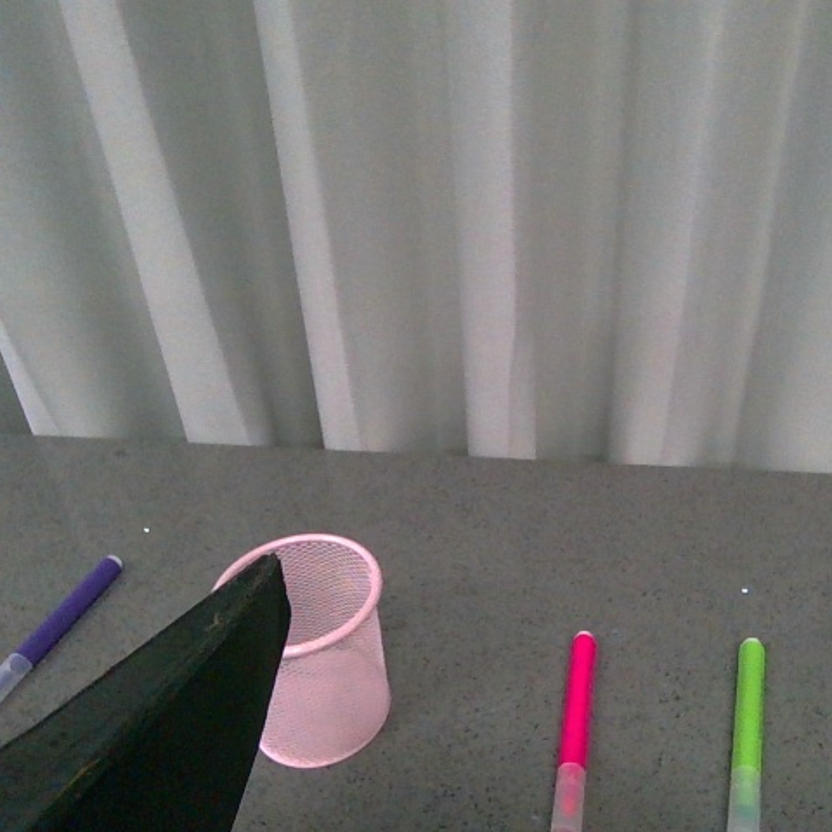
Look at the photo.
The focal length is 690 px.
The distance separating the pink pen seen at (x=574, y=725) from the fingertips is 330 mm.
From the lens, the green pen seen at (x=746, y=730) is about 385 mm away.
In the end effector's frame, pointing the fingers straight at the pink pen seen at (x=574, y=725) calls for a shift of 32 mm right and 276 mm down.
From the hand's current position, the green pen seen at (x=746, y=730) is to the right.
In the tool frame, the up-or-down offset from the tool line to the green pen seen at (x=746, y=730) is 272 mm down.
